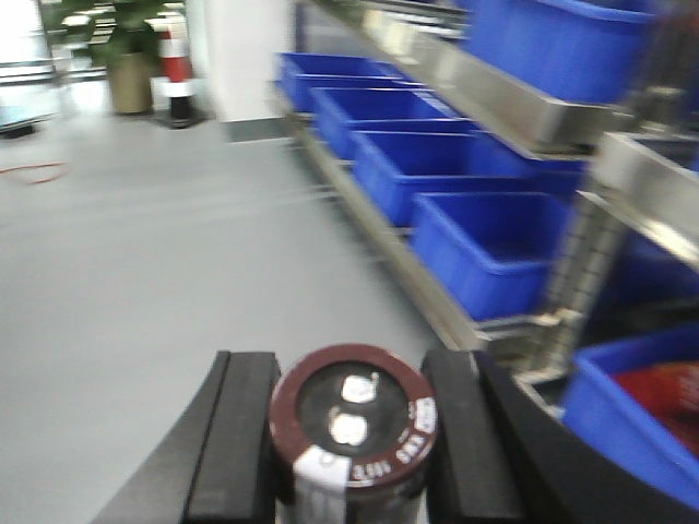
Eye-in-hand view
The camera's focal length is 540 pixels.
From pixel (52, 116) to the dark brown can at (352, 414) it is 319 cm.
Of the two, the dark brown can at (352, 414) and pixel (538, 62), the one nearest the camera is the dark brown can at (352, 414).
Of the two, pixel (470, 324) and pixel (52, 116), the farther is pixel (52, 116).
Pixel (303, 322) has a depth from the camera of 170 cm.
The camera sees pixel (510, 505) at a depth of 9 cm.
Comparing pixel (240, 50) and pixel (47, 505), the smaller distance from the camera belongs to pixel (47, 505).
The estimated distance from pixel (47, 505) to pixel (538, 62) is 138 cm.
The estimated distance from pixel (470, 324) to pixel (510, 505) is 121 cm.
